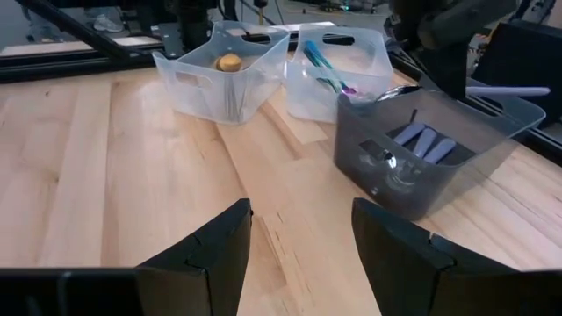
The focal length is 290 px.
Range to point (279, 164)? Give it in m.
0.340
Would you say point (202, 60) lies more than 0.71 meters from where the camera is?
No.
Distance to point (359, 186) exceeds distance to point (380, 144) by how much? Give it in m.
0.052
